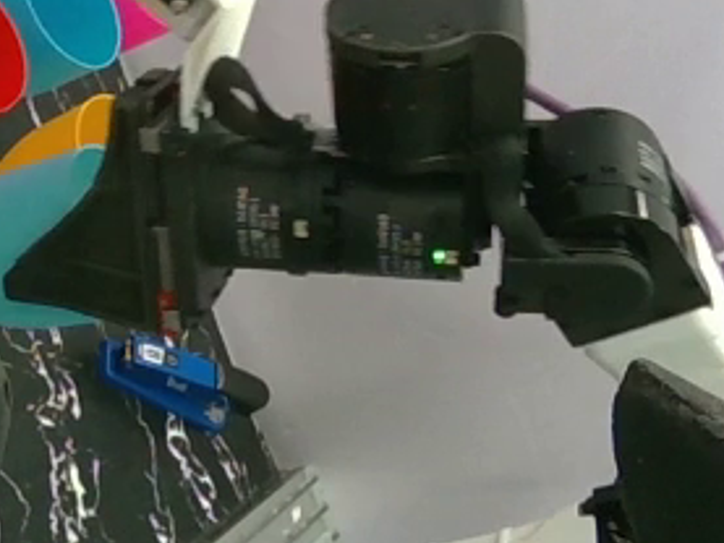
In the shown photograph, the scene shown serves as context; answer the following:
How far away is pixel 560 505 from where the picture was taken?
89.9cm

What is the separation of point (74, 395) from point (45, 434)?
0.044 meters

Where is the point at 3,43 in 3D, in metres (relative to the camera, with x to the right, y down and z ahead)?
(-0.188, -0.120, 0.526)

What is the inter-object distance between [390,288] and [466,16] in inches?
22.77

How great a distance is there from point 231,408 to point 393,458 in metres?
0.174

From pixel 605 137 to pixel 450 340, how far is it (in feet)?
1.691

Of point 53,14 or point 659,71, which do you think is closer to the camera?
point 53,14

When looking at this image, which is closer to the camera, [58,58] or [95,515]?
[58,58]

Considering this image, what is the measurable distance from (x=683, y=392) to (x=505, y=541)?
499 mm

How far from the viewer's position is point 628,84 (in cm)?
79.8

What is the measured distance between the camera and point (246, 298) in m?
0.975

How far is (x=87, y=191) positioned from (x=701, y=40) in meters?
0.531

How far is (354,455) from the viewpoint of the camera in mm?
965

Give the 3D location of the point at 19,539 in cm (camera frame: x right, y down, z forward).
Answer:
(-21.7, 16.9, 64.3)

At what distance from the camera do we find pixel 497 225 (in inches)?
14.99

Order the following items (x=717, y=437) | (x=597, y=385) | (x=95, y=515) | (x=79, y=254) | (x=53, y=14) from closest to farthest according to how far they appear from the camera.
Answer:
(x=717, y=437), (x=79, y=254), (x=53, y=14), (x=95, y=515), (x=597, y=385)

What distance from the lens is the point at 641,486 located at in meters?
0.135

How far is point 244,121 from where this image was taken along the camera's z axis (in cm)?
39.9

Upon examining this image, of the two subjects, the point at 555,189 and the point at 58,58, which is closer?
the point at 555,189

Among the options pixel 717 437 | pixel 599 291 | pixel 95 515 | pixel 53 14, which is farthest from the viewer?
pixel 95 515

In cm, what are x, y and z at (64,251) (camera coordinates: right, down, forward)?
(-12.6, -0.8, 42.8)

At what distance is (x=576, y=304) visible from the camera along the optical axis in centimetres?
38.5

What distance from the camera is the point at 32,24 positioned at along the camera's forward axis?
547 mm
